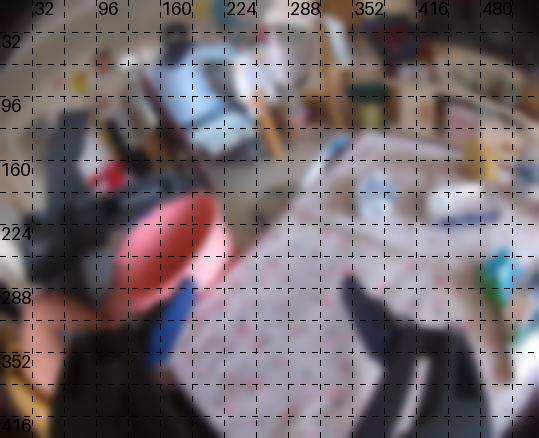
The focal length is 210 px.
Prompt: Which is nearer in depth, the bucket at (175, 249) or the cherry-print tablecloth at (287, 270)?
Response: cherry-print tablecloth

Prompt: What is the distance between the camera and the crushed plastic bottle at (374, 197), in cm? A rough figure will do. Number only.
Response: 23

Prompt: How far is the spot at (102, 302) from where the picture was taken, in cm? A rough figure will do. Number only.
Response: 11

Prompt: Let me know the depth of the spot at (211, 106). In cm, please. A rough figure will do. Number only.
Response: 108

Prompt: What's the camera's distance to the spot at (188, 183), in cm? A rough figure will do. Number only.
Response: 17

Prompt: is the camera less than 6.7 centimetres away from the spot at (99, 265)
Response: No.

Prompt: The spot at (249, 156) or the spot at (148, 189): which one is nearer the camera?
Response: spot at (148, 189)

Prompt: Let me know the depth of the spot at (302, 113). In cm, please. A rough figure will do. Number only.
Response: 163

